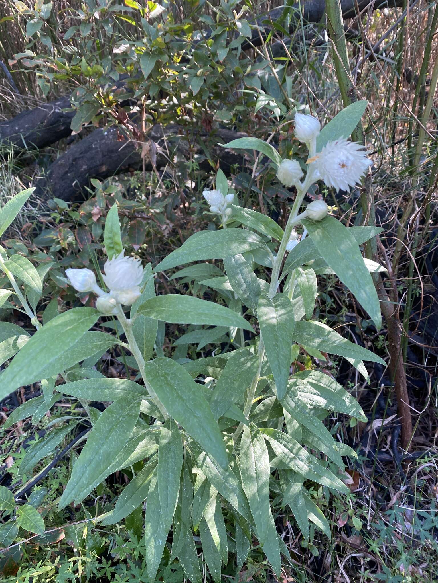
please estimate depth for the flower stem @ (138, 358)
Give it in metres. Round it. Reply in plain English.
In this image, the depth of the flower stem @ (138, 358) is roughly 0.43 metres.
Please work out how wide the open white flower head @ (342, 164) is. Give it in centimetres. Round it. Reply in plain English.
The open white flower head @ (342, 164) is roughly 4 centimetres across.
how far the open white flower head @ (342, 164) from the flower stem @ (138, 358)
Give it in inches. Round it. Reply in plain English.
A string stretched from the open white flower head @ (342, 164) to the flower stem @ (138, 358) would measure 9 inches.
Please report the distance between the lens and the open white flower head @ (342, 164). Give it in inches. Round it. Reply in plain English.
Relative to the camera, the open white flower head @ (342, 164) sits at a depth of 15 inches.
